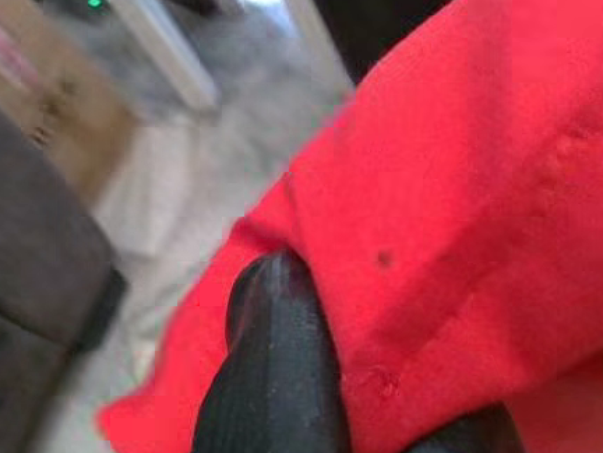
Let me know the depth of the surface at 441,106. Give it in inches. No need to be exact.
3 in.
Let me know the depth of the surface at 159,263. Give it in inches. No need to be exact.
37 in.
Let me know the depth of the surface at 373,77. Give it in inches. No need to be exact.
3 in.
